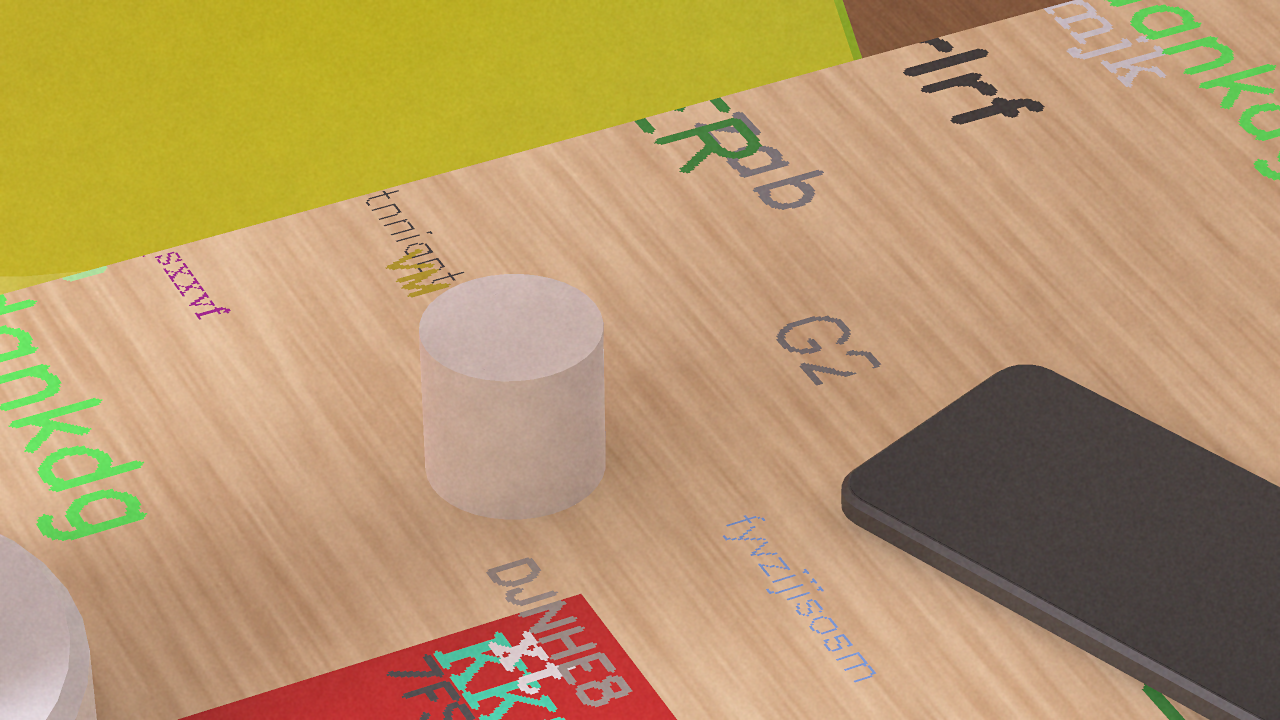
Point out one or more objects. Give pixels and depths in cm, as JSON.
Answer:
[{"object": "cylinder", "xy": [513, 396], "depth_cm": 112.0}]

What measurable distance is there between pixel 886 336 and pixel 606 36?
40.62 inches

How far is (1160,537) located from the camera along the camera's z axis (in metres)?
1.120

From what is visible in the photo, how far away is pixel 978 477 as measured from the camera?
1140 millimetres

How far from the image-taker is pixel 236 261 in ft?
4.042

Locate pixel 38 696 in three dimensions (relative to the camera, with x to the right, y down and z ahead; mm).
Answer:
(-133, 74, 1035)

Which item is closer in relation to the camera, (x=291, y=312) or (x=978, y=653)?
(x=978, y=653)

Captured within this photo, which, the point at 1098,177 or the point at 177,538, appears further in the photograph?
the point at 1098,177

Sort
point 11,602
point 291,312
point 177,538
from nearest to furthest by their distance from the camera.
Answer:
1. point 11,602
2. point 177,538
3. point 291,312

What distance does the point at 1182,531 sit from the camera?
1.122 m

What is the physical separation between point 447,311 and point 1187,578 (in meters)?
0.190

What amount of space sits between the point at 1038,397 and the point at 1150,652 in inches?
3.98

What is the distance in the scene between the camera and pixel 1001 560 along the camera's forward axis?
1114 millimetres

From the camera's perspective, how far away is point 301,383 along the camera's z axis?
1.188 m

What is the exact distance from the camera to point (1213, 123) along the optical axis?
4.201 feet

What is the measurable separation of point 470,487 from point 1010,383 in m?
0.139

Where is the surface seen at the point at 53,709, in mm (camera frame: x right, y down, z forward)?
(-129, 77, 1032)

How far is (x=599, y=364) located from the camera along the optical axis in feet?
3.720
